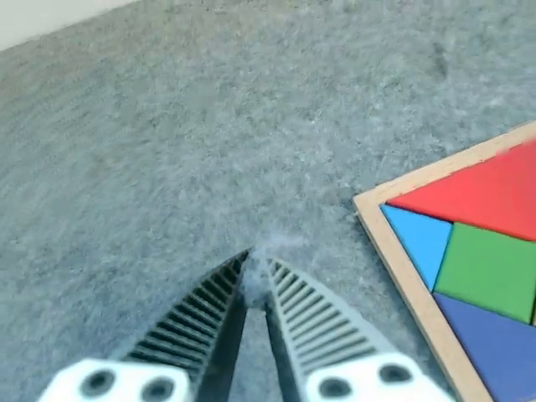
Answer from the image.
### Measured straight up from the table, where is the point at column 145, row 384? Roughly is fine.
11 cm

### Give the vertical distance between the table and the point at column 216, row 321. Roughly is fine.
9 cm

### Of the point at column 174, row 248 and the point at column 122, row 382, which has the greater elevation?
The point at column 122, row 382

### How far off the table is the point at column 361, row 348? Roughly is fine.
9 cm

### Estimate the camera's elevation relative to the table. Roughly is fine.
18 cm

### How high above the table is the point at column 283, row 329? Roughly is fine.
9 cm

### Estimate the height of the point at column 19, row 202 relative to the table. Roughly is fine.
0 cm

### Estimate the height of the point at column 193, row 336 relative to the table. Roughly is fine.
9 cm

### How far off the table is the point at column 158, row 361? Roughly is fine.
10 cm

